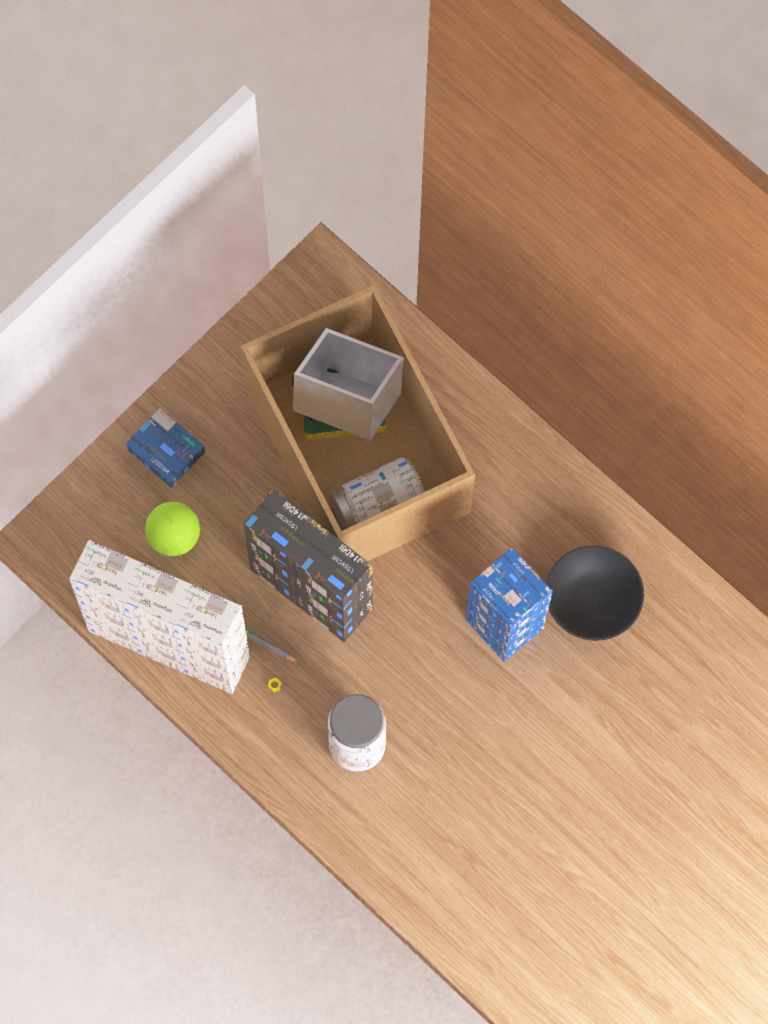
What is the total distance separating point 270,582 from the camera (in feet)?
12.473

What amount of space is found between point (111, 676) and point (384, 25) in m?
1.299

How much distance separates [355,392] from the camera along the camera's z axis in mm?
3767

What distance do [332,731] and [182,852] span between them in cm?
107.6

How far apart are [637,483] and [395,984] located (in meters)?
0.909

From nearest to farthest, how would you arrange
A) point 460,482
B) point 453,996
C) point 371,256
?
point 460,482, point 453,996, point 371,256

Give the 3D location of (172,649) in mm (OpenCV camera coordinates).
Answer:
(-278, 181, 3673)

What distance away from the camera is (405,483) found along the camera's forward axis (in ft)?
12.443

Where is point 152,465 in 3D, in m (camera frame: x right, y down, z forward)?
(-0.318, -0.064, 3.840)

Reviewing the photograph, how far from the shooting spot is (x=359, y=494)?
12.421ft

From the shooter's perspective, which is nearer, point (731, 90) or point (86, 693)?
point (86, 693)

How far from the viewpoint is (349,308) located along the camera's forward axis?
12.417 feet

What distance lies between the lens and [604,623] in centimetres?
380.1

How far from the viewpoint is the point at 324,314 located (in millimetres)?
3761

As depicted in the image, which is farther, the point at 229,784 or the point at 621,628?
the point at 229,784

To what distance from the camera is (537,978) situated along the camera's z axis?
3662 millimetres

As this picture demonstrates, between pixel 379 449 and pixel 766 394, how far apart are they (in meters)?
0.541
